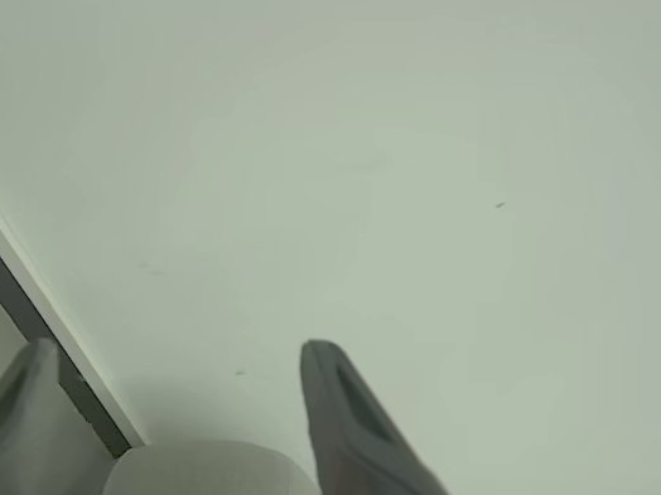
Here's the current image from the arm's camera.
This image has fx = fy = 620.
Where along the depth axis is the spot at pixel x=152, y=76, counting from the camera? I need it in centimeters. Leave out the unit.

58.3

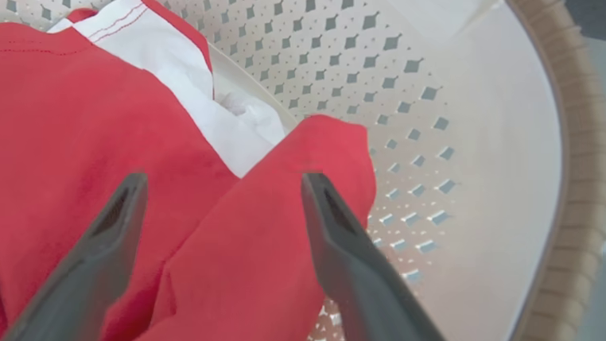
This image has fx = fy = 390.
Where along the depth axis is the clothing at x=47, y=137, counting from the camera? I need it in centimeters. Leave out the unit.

13.8

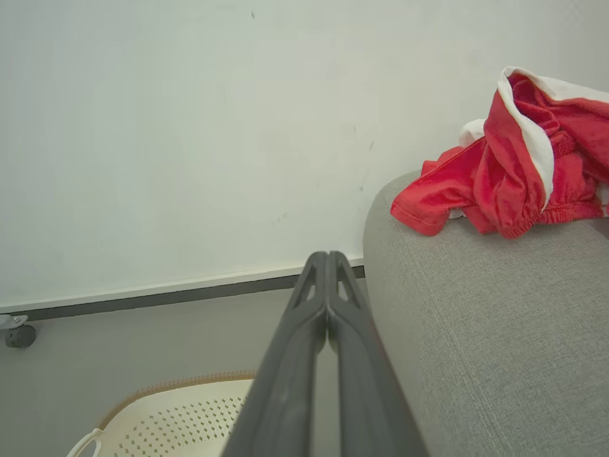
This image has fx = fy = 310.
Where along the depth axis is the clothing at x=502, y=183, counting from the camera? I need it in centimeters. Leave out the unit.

26.0

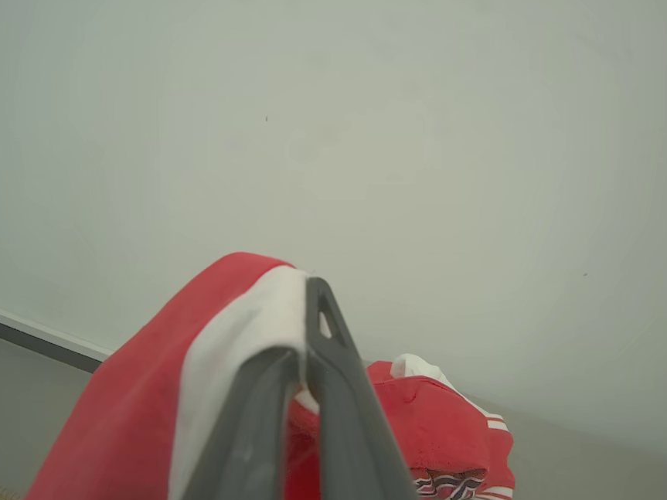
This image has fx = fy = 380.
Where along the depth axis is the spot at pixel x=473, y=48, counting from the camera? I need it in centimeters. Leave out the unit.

52.8

